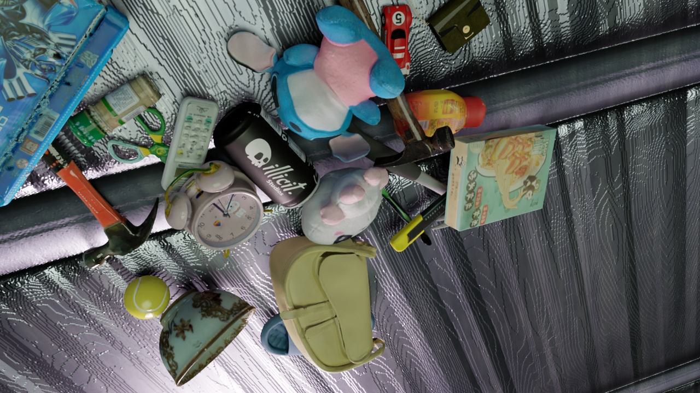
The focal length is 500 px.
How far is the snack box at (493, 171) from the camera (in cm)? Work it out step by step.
Opposite edges: (448, 176), (548, 176)
Actual size: about 16.1 cm
Apparent size = 548 - 448 = 100 px
Distance from the camera = focal length * actual size / apparent size = 500 * 16.1 / 100 = 80.5 cm
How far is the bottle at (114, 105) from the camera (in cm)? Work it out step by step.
Opposite edges: (74, 135), (154, 83)
Actual size: about 11.6 cm
Apparent size = sqrt((154 - 74)^2 + (135 - 83)^2) = 95 px
Distance from the camera = focal length * actual size / apparent size = 500 * 11.6 / 95 = 61.1 cm
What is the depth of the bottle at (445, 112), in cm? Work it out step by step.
Opposite edges: (394, 119), (483, 119)
Actual size: about 13.2 cm
Apparent size = 483 - 394 = 89 px
Distance from the camera = focal length * actual size / apparent size = 500 * 13.2 / 89 = 74.2 cm
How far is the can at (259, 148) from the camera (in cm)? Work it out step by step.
Opposite edges: (226, 113), (310, 197)
Actual size: about 16.3 cm
Apparent size = sqrt((310 - 226)^2 + (197 - 113)^2) = 119 px
Distance from the camera = focal length * actual size / apparent size = 500 * 16.3 / 119 = 68.5 cm
